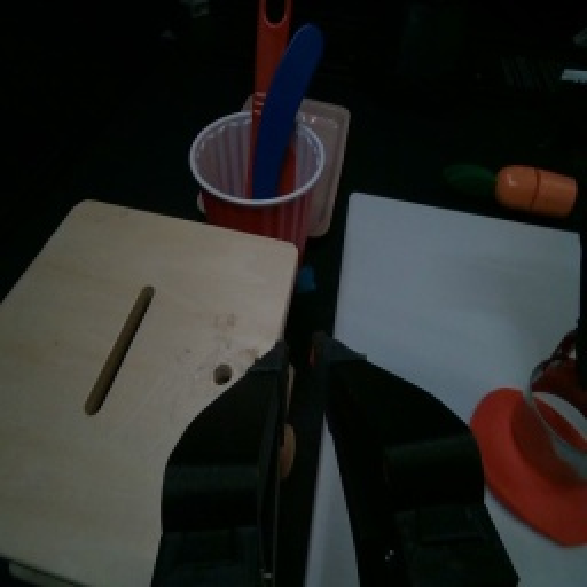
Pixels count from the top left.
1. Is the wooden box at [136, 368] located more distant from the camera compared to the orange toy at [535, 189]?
no
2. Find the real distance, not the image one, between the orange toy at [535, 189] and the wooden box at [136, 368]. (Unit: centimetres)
39.9 cm
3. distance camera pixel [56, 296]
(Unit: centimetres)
18.0 cm
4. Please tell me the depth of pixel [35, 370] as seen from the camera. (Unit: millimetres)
159 mm
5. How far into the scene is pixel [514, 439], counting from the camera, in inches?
9.5 in
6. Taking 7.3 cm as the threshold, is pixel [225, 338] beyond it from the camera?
yes
